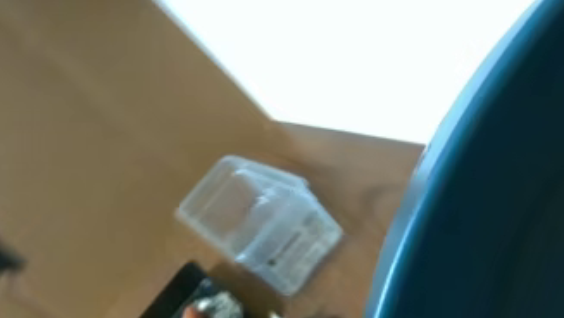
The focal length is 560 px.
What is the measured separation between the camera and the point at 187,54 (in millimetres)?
1170

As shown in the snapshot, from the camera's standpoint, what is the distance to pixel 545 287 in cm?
11.5

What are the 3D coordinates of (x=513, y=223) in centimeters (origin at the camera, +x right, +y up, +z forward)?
(4.7, -1.3, 11.0)

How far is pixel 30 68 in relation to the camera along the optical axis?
1069 mm

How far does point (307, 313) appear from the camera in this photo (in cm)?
66.7

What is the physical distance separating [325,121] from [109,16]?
1.518 ft

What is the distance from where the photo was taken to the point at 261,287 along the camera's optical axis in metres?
0.787

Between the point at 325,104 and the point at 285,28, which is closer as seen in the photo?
the point at 285,28

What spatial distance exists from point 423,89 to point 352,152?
26.0 cm

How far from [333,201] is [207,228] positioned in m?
0.209

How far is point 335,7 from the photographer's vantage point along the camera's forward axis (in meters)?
0.641

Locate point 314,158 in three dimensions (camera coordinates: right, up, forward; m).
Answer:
(0.059, 0.001, 0.962)

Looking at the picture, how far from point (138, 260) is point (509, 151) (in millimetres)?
1153

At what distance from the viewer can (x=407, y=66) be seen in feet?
2.016

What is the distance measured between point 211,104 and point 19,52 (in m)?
0.359

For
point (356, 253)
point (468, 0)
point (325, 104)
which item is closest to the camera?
point (468, 0)

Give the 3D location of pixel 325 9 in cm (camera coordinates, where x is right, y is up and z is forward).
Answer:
(5.3, 17.5, 66.4)

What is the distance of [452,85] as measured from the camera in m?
0.570

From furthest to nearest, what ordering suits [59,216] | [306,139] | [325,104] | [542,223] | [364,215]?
[59,216], [306,139], [325,104], [364,215], [542,223]

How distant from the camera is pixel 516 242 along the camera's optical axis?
0.365 feet

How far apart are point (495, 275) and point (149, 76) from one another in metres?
1.096

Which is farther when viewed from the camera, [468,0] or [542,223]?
[468,0]

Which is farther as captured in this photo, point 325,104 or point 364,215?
point 325,104
